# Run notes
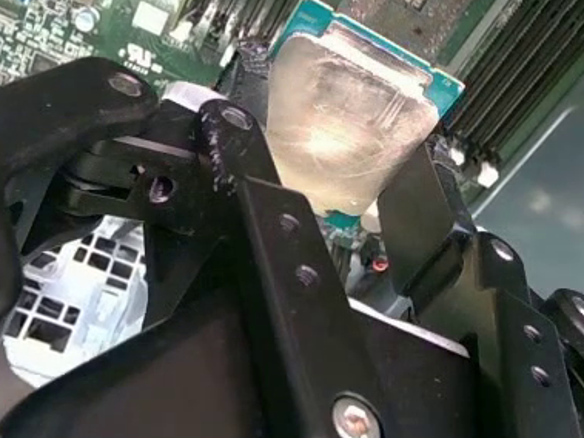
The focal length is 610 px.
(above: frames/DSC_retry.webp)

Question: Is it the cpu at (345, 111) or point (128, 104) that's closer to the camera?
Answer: Looks like point (128, 104).

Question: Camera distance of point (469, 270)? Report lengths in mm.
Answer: It's 115mm away.

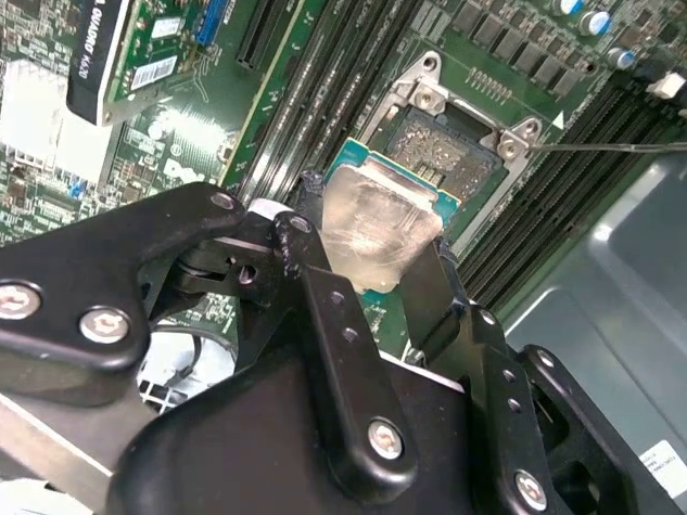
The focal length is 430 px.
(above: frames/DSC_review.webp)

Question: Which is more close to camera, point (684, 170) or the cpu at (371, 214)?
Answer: I'd say the cpu at (371, 214).

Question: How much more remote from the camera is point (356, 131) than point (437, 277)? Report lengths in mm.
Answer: That's about 56mm.

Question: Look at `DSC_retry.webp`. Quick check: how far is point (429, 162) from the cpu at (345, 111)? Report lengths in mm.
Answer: It's about 23mm.

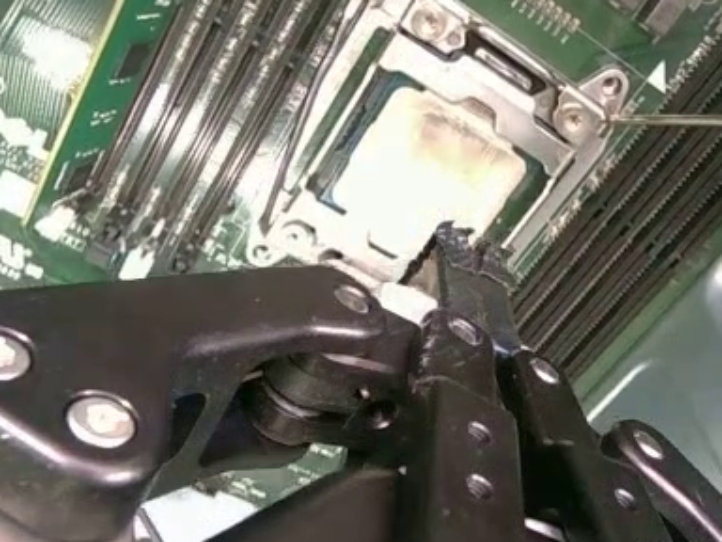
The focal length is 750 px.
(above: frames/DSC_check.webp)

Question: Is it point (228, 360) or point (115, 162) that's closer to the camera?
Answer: Point (228, 360), it seems.

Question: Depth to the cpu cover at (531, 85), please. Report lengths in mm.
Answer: 199mm from the camera.

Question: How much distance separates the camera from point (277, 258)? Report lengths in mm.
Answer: It's 226mm away.

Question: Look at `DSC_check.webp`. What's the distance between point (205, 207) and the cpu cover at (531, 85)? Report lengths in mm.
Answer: I get 96mm.

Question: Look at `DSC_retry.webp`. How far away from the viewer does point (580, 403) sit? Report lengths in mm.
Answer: It's 106mm away.

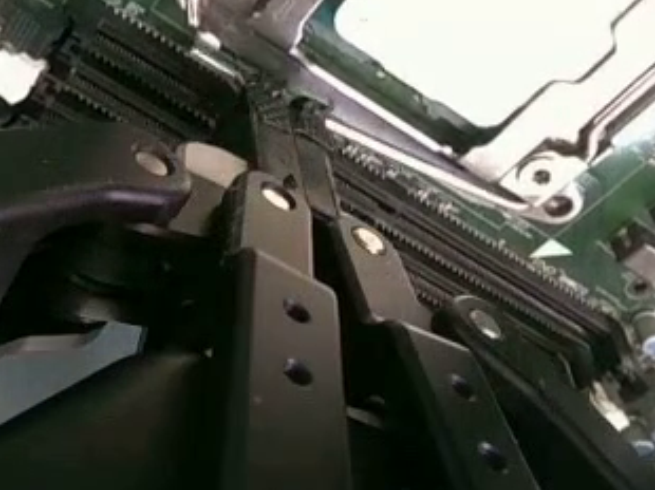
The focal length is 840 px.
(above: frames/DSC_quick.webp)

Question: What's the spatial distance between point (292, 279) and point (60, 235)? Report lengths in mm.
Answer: About 29mm apart.

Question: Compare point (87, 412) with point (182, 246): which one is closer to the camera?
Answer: It looks like point (87, 412) is nearer.

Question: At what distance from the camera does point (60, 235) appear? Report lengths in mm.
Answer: Estimated at 101mm.

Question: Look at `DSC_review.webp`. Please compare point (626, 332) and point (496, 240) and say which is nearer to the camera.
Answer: Point (626, 332) is closest.

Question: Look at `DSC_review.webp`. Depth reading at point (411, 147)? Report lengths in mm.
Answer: It's about 196mm away.

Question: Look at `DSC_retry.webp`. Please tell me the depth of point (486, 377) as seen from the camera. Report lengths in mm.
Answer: About 88mm.

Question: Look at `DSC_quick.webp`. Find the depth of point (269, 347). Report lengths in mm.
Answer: Around 85mm.

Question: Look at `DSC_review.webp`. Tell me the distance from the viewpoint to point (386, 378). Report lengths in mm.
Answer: Somewhere near 74mm.

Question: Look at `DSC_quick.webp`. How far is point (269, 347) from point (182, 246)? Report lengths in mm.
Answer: ~30mm

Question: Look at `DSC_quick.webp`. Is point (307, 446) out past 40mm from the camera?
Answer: Yes

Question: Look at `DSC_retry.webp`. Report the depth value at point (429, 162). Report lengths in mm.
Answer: Estimated at 143mm.

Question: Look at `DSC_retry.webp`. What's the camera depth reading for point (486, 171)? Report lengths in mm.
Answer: I'd estimate 290mm.

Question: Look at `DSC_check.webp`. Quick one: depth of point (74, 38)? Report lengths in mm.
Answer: Roughly 198mm from the viewpoint.

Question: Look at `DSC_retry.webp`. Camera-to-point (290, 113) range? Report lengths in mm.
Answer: Looks like 140mm.

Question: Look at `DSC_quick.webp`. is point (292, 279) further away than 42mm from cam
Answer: Yes

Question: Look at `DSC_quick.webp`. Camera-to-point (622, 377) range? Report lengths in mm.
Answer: Estimated at 191mm.

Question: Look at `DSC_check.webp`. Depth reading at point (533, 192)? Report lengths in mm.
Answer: It's 210mm away.

